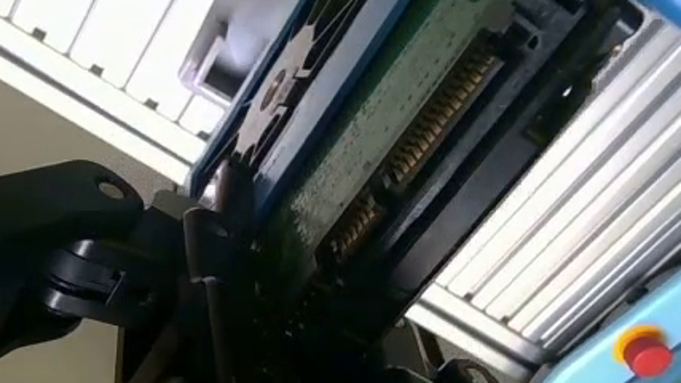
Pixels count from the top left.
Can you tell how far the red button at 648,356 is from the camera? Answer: 0.437 m.
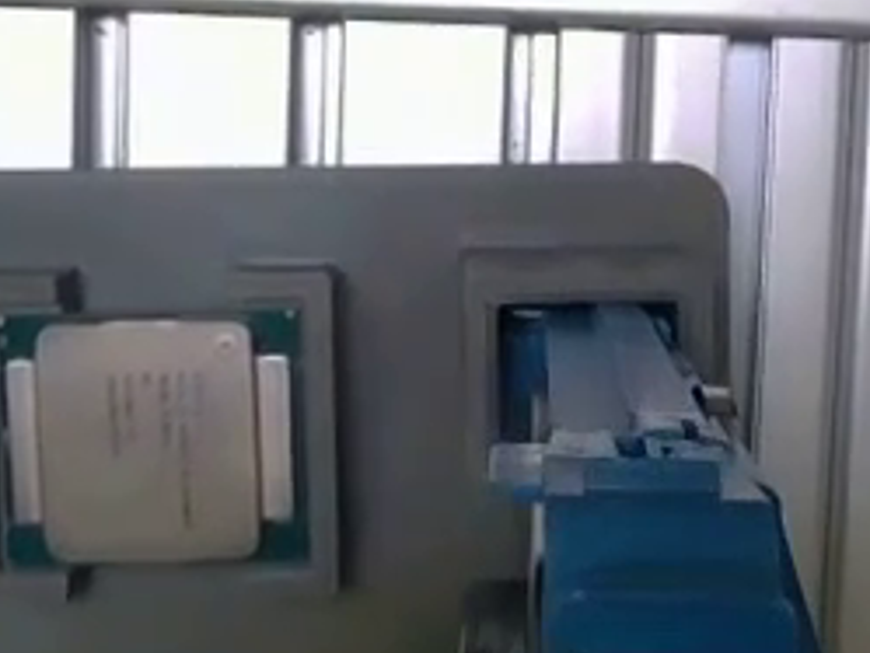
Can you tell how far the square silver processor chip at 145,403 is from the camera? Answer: 0.234 m.
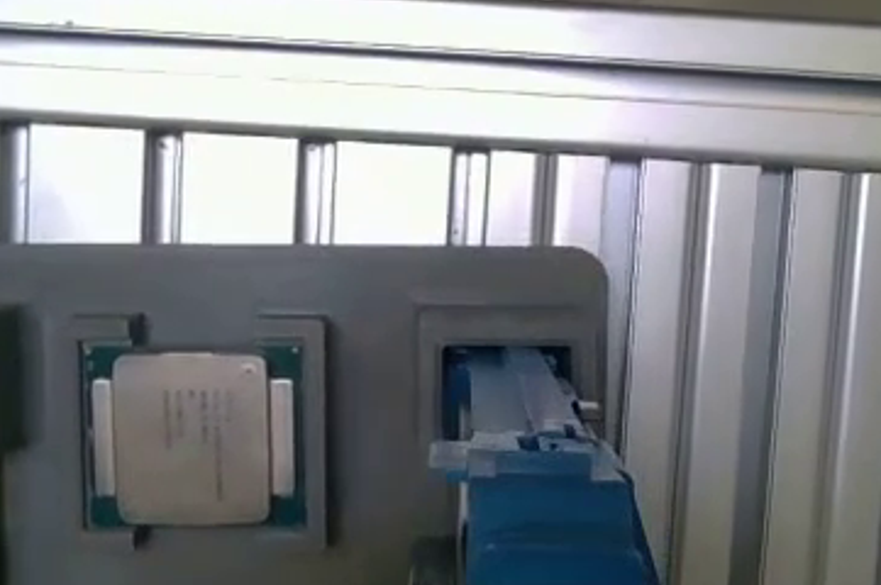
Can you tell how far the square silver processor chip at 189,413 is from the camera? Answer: 0.229 m.
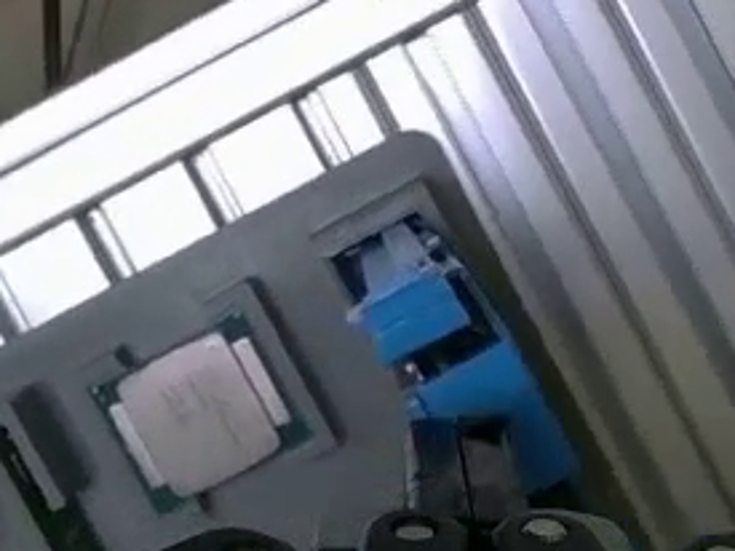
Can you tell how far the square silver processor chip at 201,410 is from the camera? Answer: 0.319 m.
